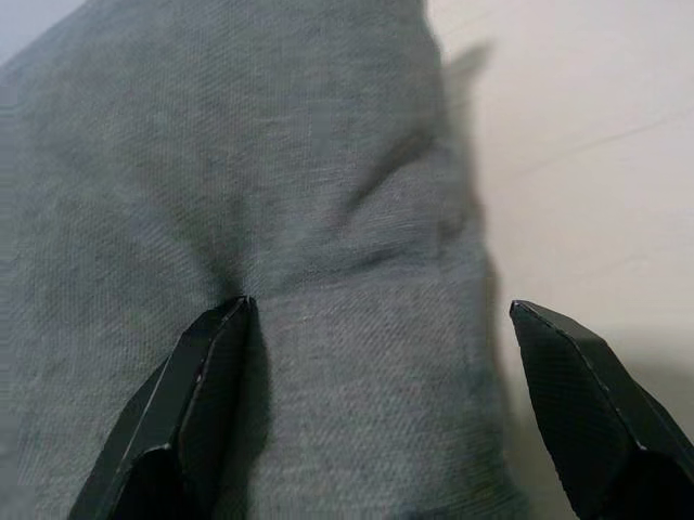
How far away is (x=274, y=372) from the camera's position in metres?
0.095

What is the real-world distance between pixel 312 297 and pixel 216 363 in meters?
0.026

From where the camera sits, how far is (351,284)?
3.91 inches

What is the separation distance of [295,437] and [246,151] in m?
0.066

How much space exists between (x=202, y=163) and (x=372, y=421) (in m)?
0.069

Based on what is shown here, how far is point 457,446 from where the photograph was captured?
0.079m

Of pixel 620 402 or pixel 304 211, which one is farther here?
pixel 304 211

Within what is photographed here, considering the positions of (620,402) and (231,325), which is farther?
(231,325)

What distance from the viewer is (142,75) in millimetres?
110

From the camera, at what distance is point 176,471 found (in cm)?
6.7

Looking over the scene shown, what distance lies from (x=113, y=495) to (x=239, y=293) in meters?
0.051

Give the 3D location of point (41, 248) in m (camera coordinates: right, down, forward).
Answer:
(-0.067, -0.001, 0.096)

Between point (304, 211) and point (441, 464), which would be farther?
point (304, 211)

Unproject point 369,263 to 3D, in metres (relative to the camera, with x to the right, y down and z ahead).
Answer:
(0.005, 0.002, 0.101)

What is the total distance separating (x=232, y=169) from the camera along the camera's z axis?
10.6cm

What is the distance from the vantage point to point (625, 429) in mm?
68

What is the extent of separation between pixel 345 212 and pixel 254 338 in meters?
0.036

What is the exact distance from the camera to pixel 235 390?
0.307 feet

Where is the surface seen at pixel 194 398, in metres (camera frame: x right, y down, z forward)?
(-0.026, 0.024, 0.074)

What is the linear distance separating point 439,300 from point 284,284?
0.117ft

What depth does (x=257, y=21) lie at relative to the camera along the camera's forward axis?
0.114 meters
